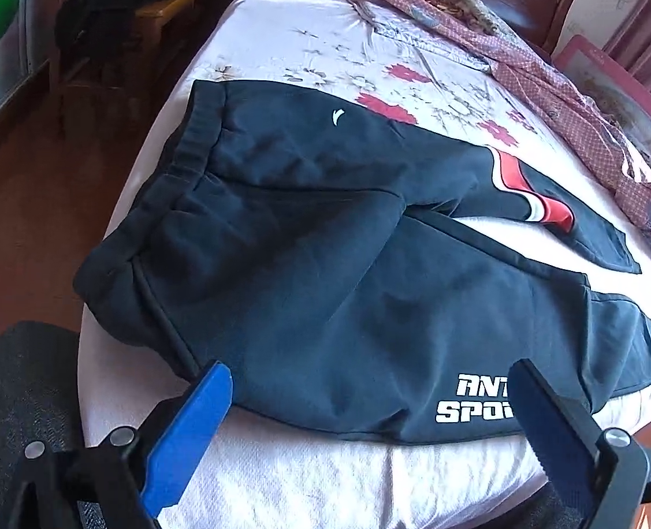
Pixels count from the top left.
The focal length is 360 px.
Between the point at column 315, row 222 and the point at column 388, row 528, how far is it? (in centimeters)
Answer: 24
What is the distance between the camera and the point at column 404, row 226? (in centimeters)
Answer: 35
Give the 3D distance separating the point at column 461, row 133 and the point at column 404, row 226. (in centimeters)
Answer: 34
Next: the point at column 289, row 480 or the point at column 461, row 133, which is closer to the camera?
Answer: point at column 289, row 480
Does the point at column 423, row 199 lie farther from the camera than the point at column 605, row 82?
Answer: no
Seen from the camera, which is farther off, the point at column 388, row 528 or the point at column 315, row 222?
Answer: point at column 315, row 222
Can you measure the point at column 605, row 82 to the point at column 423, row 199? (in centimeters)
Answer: 195
